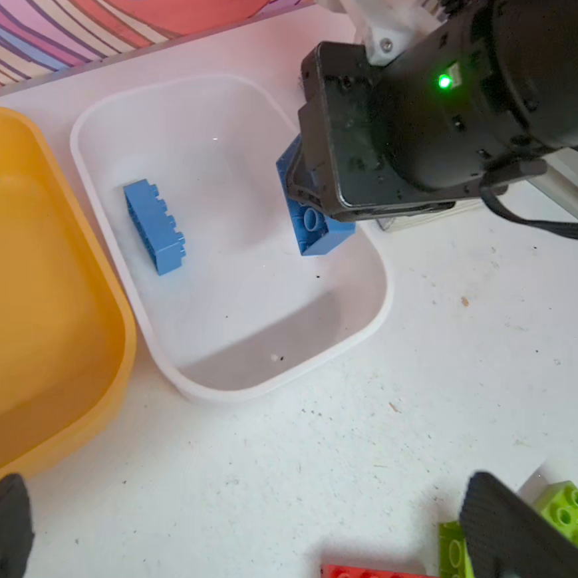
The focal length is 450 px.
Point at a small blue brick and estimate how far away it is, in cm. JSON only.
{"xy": [148, 211], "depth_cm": 33.3}
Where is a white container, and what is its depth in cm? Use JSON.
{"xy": [255, 314], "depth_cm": 33.4}
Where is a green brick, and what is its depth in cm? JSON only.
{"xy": [565, 508], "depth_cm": 26.7}
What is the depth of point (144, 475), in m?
0.274
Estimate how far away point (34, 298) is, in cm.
32.0
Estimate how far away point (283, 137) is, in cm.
36.0
